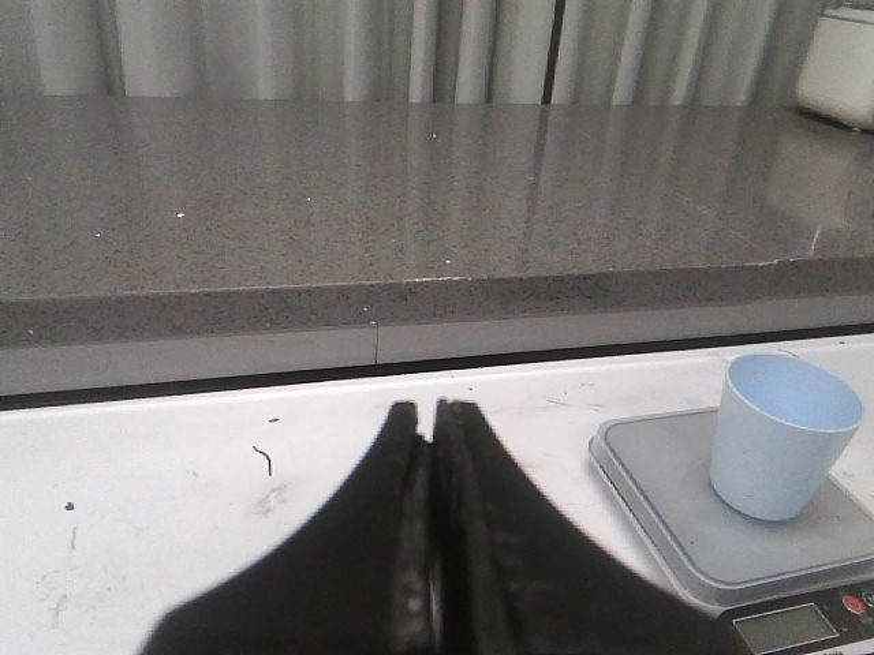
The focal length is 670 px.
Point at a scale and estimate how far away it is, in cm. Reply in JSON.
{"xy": [790, 580], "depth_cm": 38.4}
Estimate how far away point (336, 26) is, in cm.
104.0
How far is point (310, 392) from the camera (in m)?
0.56
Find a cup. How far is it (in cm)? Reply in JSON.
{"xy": [781, 453], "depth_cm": 37.9}
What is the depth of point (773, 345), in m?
0.67
